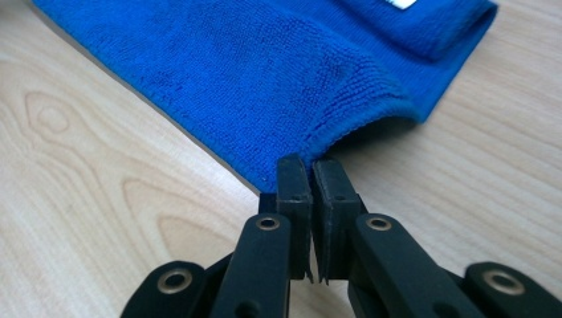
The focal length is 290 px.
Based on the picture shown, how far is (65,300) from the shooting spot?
0.114 m

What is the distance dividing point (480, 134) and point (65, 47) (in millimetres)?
249

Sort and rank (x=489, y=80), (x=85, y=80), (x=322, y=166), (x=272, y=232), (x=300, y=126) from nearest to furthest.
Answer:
1. (x=272, y=232)
2. (x=322, y=166)
3. (x=300, y=126)
4. (x=489, y=80)
5. (x=85, y=80)

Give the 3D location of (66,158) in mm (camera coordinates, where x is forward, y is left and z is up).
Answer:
(147, 110, 0)

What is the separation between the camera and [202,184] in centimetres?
13.2

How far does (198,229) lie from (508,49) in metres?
0.180

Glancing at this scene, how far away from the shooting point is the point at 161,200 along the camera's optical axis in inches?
5.12

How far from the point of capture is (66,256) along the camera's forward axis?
0.401ft

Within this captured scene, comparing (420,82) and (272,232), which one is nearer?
(272,232)

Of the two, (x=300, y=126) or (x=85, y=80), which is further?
(x=85, y=80)

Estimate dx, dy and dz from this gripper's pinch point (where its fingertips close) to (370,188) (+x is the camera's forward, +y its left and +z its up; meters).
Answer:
(0.010, -0.029, -0.006)

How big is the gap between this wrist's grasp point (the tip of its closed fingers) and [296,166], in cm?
1.9

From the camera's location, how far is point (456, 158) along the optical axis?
12.5cm

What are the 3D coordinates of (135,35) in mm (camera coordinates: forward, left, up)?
(178, 90, 77)

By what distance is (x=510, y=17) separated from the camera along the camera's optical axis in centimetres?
16.1

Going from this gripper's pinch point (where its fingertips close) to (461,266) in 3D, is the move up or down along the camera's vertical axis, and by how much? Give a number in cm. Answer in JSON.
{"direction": "down", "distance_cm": 3.3}

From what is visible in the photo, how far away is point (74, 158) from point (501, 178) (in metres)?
0.199

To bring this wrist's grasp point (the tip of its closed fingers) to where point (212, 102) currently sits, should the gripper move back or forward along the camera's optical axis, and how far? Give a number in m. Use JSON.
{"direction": "forward", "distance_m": 0.028}

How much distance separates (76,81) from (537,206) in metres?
0.242

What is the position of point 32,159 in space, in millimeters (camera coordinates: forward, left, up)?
(149, 129, -1)

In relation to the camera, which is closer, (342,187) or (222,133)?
(342,187)

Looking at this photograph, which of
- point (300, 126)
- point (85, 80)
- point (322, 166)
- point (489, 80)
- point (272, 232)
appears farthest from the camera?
point (85, 80)

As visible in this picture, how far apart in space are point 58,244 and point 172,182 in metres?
0.055

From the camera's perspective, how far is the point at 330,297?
105mm

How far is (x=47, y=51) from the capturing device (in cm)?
19.1

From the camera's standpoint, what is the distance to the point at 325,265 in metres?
0.077

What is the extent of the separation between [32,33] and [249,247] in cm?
24.4
